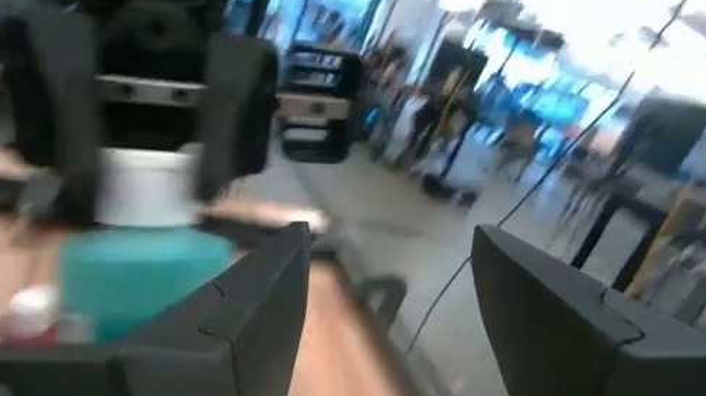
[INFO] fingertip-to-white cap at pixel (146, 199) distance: 8 cm.
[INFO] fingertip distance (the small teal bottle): 7 cm.
